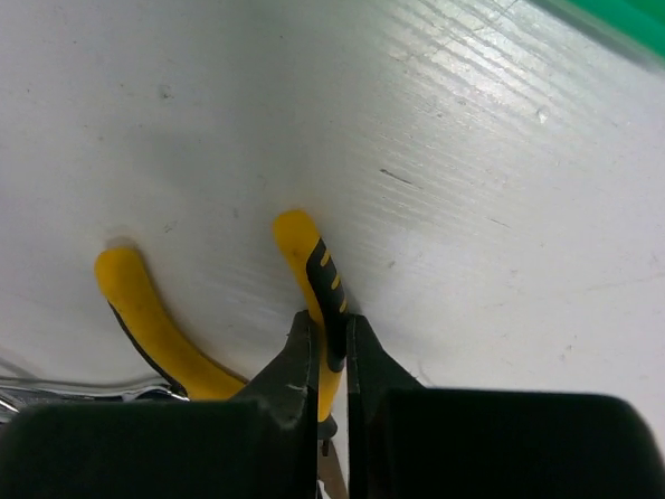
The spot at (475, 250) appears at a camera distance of 13.5 centimetres.
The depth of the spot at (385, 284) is 14.2 centimetres.
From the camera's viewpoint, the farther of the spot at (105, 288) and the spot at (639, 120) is the spot at (105, 288).
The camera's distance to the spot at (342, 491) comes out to 20.6 centimetres.
